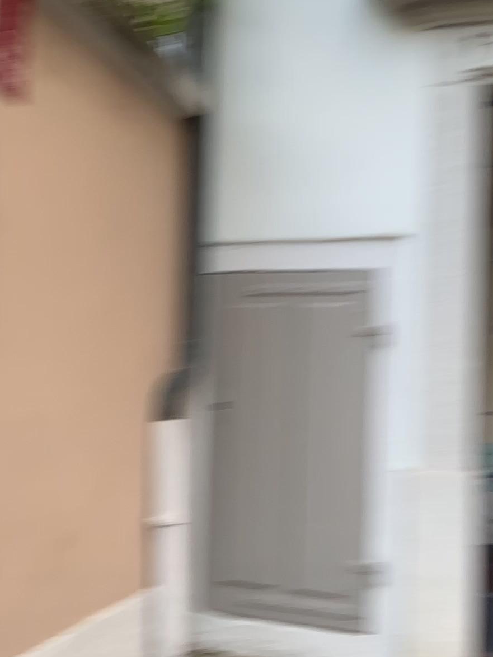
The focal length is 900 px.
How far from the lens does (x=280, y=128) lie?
3.38 meters

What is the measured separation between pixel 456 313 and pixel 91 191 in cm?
134

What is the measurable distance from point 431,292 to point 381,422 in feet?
1.58

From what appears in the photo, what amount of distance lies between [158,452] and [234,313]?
2.36 ft

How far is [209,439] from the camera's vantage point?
10.8ft

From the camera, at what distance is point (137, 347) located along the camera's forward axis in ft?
8.91

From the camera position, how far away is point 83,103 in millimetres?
2351

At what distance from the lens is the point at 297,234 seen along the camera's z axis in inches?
130

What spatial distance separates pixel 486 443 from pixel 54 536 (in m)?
1.49

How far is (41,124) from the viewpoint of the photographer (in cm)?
214

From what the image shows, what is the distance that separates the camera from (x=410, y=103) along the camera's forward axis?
10.5 feet

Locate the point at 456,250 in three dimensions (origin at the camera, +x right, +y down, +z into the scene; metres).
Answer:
(0.71, -0.26, 3.07)

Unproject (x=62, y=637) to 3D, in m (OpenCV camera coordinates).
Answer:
(-0.47, 0.79, 2.28)

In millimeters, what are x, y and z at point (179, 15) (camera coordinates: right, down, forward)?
(-211, -990, 2840)

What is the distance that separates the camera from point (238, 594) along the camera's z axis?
3.30 m

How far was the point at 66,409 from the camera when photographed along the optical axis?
230 cm

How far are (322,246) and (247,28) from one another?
910mm
